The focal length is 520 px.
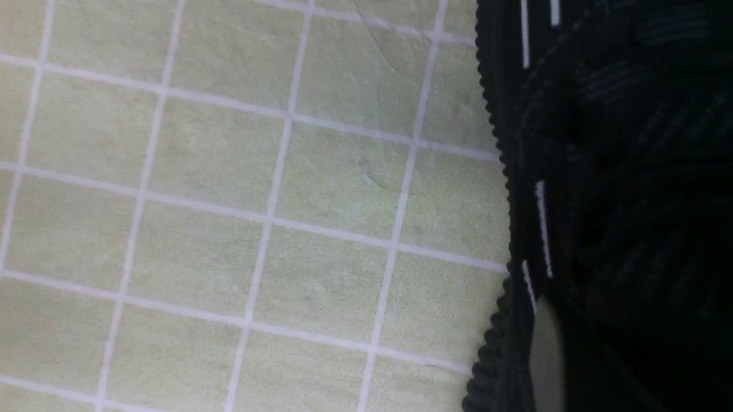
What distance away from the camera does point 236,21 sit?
0.613ft

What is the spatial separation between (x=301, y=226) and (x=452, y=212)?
0.184ft

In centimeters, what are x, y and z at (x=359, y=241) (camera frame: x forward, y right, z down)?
(19.2, -0.6, 1.0)

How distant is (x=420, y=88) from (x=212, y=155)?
3.16 inches

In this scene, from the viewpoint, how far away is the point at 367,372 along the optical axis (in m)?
0.192

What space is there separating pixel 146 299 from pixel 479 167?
13.2cm

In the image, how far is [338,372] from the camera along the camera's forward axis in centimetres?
19.2

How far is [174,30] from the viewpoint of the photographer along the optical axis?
0.613 ft

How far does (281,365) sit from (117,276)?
69 mm

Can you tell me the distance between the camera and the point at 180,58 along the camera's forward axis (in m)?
0.188

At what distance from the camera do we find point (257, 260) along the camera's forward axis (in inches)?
7.57

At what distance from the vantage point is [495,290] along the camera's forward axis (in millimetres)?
193

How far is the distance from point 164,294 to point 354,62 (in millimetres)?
111

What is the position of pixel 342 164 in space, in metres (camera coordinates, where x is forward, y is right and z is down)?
(0.192, -0.013, -0.019)

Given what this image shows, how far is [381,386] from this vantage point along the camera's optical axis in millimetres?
192

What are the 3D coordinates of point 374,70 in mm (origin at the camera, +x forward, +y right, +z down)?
(192, -1, -54)

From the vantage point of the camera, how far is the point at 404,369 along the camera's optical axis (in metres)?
0.192

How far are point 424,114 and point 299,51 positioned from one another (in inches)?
2.01
